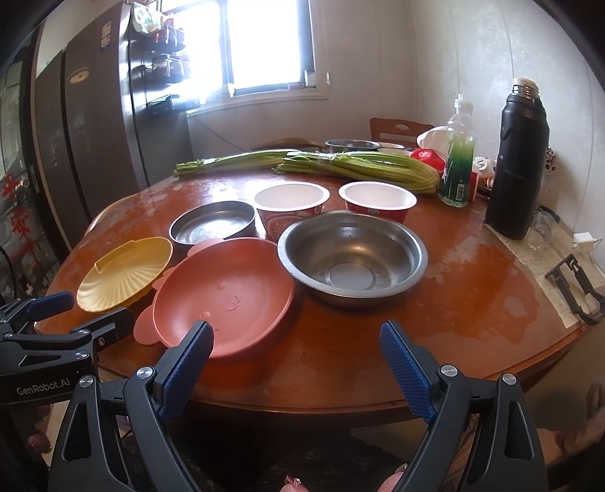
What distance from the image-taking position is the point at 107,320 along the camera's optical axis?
0.339ft

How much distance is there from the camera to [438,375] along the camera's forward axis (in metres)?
0.065

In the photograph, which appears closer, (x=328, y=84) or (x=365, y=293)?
(x=365, y=293)

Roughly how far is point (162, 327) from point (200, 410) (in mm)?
75

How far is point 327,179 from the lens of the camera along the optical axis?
0.520 m

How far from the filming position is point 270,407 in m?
0.138

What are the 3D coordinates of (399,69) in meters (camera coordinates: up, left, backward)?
(1.217, -0.646, -1.024)

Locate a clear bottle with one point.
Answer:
(458, 159)

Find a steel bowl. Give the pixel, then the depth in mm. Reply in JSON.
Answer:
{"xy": [354, 257], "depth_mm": 263}

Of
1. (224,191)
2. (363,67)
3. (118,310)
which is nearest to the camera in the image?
(118,310)

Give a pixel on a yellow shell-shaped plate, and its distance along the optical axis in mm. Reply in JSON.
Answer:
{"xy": [125, 273], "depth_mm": 257}

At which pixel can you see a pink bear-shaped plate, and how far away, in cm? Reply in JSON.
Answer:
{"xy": [223, 295], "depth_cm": 22.4}

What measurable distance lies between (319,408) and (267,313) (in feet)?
0.306

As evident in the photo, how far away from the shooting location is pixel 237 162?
2.067 ft

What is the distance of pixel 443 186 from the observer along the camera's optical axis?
0.388 m

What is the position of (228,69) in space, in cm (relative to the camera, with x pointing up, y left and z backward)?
(126.4, 47.1, -111.9)

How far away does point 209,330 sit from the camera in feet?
0.355

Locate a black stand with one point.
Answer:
(575, 291)

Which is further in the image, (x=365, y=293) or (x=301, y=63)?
(x=301, y=63)

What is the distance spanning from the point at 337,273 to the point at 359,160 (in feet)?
1.112

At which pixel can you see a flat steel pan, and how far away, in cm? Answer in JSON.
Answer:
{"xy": [214, 225], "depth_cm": 35.4}

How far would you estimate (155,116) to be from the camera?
2.742ft

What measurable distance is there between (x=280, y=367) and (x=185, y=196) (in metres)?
0.488
